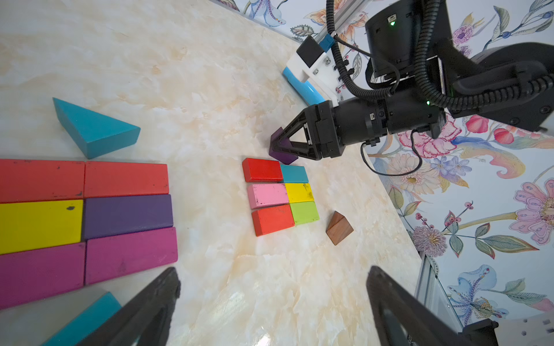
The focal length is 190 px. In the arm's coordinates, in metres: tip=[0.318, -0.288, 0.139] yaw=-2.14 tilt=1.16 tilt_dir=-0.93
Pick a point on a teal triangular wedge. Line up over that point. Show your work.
Teal triangular wedge: at (101, 133)
Going straight down, the gripper lands at: (187, 289)
Error right in the picture ≈ -0.103 m
Error up in the picture ≈ 0.100 m
Picture right, in the arm's axes = (cos(yaw), sin(yaw)) = (cos(-2.14), sin(-2.14)) = (-0.539, -0.842)
Picture up, in the arm's axes = (-sin(yaw), cos(yaw)) = (0.842, -0.539)
Move = error right × picture right + error up × picture up = -0.103 × (-0.539, -0.842) + 0.100 × (0.842, -0.539) = (0.140, 0.033) m
Target = tip + move = (0.318, -0.288) + (0.140, 0.033) = (0.458, -0.255) m
Distance to move = √(0.140² + 0.033²) = 0.144 m
Already lined up (within 0.02 m)? 0.144 ≥ 0.02, so no
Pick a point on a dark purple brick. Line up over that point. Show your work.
Dark purple brick: at (114, 215)
Going straight down, the gripper lands at: (187, 289)
Error right in the picture ≈ -0.073 m
Error up in the picture ≈ 0.046 m
Picture right, in the arm's axes = (cos(yaw), sin(yaw)) = (cos(-2.14), sin(-2.14)) = (-0.539, -0.842)
Picture up, in the arm's axes = (-sin(yaw), cos(yaw)) = (0.842, -0.539)
Move = error right × picture right + error up × picture up = -0.073 × (-0.539, -0.842) + 0.046 × (0.842, -0.539) = (0.078, 0.037) m
Target = tip + move = (0.318, -0.288) + (0.078, 0.037) = (0.396, -0.251) m
Distance to move = √(0.078² + 0.037²) = 0.086 m
Already lined up (within 0.02 m)? 0.086 ≥ 0.02, so no
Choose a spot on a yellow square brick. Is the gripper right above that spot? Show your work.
Yellow square brick: at (299, 191)
Going straight down, the gripper lands at: (187, 289)
Error right in the picture ≈ 0.139 m
Error up in the picture ≈ 0.128 m
Picture right, in the arm's axes = (cos(yaw), sin(yaw)) = (cos(-2.14), sin(-2.14)) = (-0.539, -0.842)
Picture up, in the arm's axes = (-sin(yaw), cos(yaw)) = (0.842, -0.539)
Move = error right × picture right + error up × picture up = 0.139 × (-0.539, -0.842) + 0.128 × (0.842, -0.539) = (0.033, -0.186) m
Target = tip + move = (0.318, -0.288) + (0.033, -0.186) = (0.351, -0.474) m
Distance to move = √(0.033² + (-0.186)²) = 0.189 m
Lined up (within 0.02 m)? 0.189 ≥ 0.02, so no
